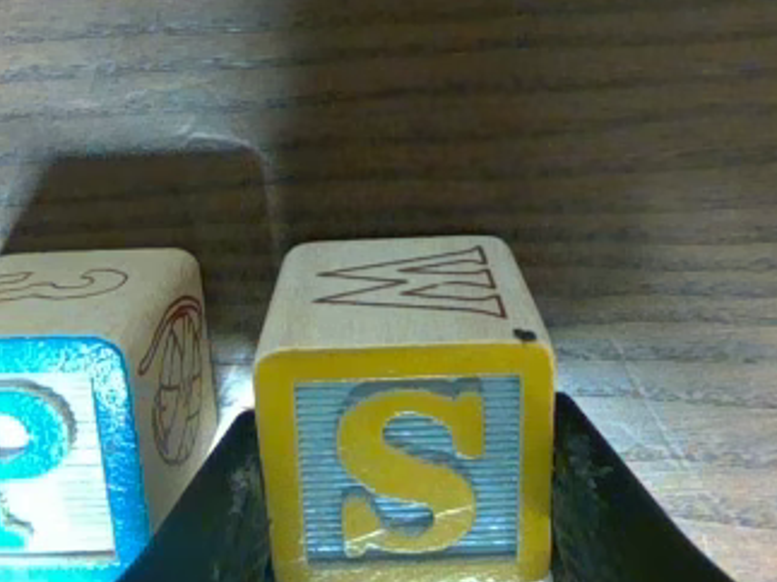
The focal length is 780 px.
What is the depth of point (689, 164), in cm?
10.3
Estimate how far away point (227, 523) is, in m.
0.07
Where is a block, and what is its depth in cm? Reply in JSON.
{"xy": [34, 388], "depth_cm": 8.0}
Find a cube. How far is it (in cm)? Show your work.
Pixel: (402, 359)
Endpoints: (259, 417), (552, 407)
Size in the image = √((552 − 259)² + (417 − 407)²) = 293 px
Real size ≈ 3.0 cm
Distance from the camera = focal length × real size ÷ size in the image = 780 × 3.0 ÷ 293 = 8.0 cm
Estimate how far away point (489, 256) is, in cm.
9.8
